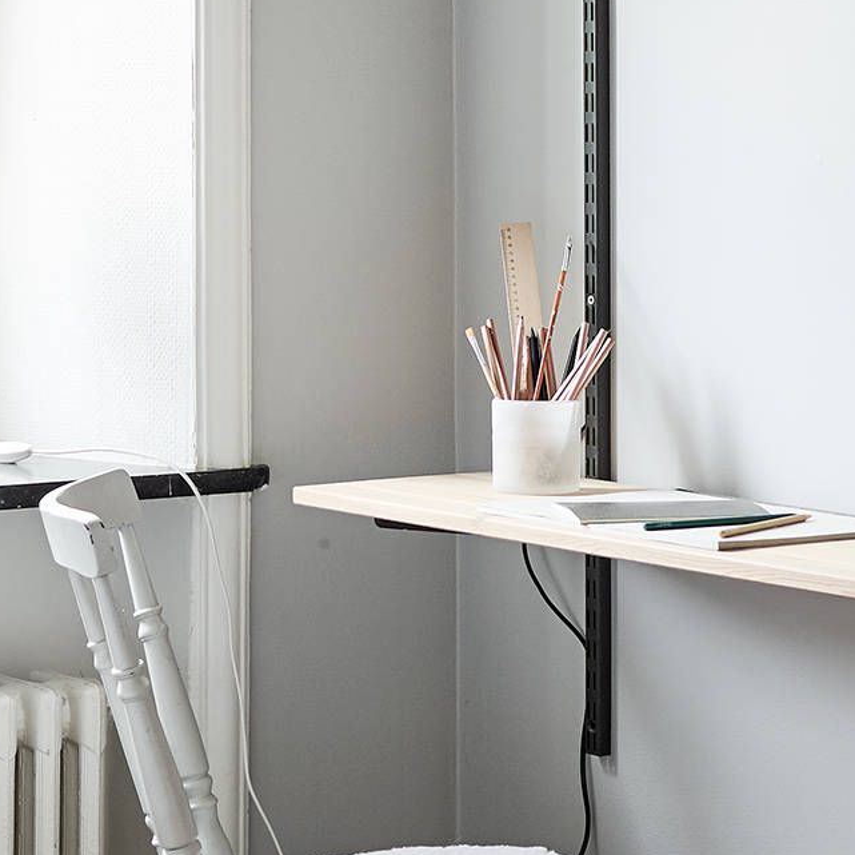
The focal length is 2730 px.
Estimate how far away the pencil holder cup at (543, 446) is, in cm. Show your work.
Edges: (537, 400), (537, 494)
True size ≈ 10.1 cm
Size in the image = 494 − 400 = 94 px
Distance = focal length × true size / size in the image = 2730 × 10.1 / 94 = 293.3 cm
